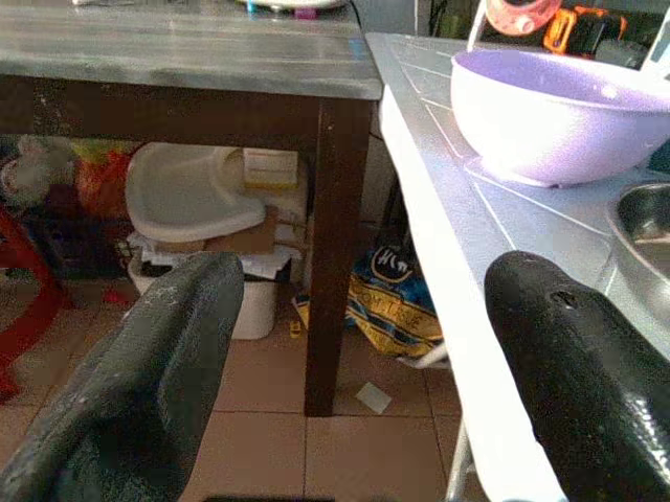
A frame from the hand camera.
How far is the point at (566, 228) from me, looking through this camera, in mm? 238 mm.
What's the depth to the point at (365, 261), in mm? 996 mm.
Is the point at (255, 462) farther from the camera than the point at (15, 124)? Yes.
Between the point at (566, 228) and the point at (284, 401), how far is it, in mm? 802 mm.
